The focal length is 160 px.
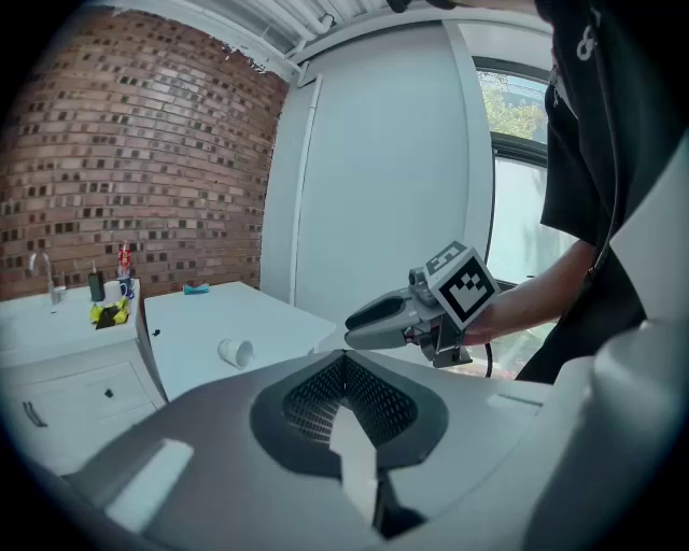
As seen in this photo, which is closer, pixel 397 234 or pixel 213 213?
pixel 397 234

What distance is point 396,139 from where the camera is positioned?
2.102ft

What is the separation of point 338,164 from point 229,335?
0.952 meters

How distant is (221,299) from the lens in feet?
2.278

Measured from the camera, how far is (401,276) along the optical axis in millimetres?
727

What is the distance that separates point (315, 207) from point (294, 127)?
0.712 m

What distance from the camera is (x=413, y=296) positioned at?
0.197 meters

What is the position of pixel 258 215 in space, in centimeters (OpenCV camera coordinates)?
(-65.8, -44.2, 112.0)

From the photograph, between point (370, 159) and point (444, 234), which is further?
point (370, 159)

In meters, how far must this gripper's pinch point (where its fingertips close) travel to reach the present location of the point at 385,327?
0.074

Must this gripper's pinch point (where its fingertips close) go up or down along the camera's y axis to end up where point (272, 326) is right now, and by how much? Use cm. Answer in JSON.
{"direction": "down", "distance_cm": 14.8}

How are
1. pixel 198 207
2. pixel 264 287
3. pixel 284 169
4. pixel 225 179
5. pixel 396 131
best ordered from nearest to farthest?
pixel 396 131 → pixel 198 207 → pixel 225 179 → pixel 284 169 → pixel 264 287

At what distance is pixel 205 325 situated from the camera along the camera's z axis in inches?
18.44

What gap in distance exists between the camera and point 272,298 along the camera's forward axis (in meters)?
0.830

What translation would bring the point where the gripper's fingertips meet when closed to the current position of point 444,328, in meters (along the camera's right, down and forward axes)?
(0.104, 0.009, 0.053)

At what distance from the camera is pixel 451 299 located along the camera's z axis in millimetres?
148

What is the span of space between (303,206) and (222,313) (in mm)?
741

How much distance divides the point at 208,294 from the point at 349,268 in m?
0.779

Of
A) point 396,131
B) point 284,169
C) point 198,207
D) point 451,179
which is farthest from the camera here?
point 284,169

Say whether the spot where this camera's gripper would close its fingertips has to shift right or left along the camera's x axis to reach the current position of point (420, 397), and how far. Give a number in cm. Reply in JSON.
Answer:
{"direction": "right", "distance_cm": 2.3}

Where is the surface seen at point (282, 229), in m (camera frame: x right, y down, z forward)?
(-0.431, -0.303, 1.060)

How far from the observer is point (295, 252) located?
3.282 ft

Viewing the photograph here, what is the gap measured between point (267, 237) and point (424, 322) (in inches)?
48.83

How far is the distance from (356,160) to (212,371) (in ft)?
3.379

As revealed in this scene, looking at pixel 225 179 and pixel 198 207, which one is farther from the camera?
pixel 225 179

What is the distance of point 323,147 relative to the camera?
83.4 cm

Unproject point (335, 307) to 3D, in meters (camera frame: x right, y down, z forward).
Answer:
(-0.056, 0.194, 0.920)
